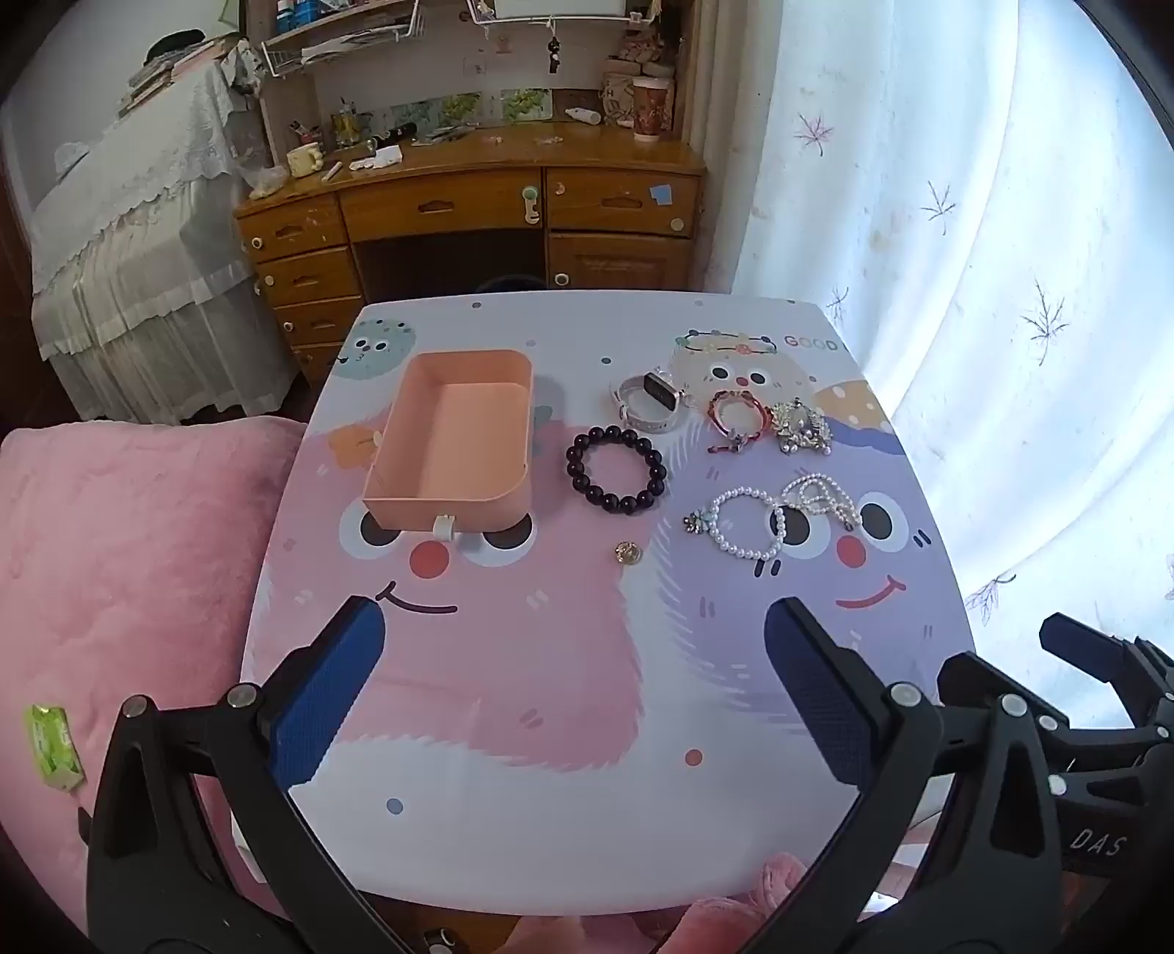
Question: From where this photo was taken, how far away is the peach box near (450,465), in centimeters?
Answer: 40.7 centimeters.

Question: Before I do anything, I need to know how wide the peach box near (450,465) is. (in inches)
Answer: 5.4 inches.

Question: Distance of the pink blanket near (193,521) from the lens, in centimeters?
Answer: 50.0 centimeters.

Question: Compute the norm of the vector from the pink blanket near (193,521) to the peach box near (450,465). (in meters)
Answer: 0.486 meters.

